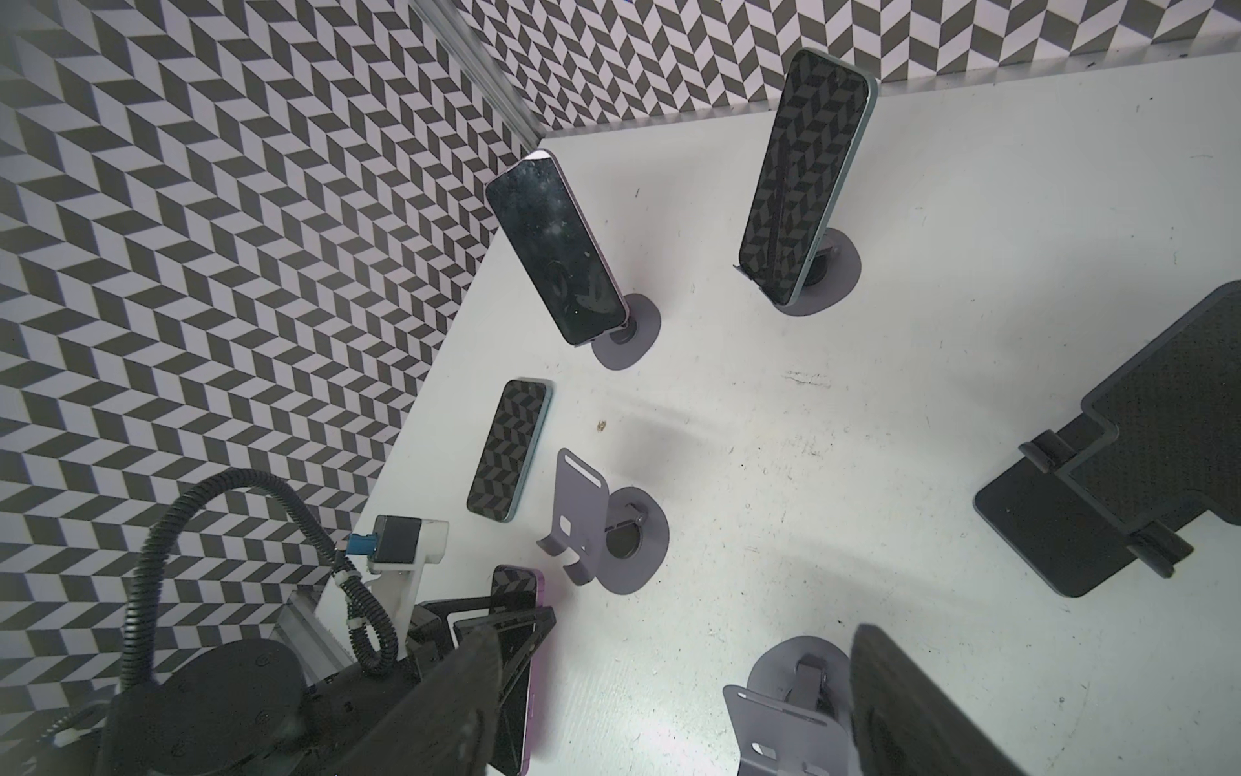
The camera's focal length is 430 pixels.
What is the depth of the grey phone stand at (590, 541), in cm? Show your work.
Physical size ~ 9.3 cm
Edges: (570, 579), (620, 489)
Size in pixels = sqrt((620 - 570)**2 + (579 - 489)**2) = 103 px
Depth = focal length * physical size / size in pixels = 430 * 9.3 / 103 = 38.8 cm
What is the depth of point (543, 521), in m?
0.436
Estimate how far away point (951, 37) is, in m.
0.375
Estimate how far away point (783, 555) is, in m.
0.327
